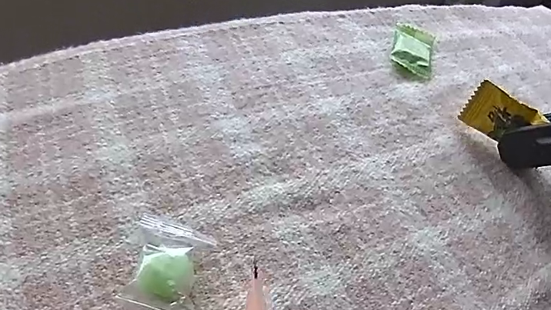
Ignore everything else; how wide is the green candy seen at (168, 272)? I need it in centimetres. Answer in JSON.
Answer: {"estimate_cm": 1.7}
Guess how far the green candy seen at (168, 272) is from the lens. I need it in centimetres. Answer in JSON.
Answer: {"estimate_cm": 13.7}
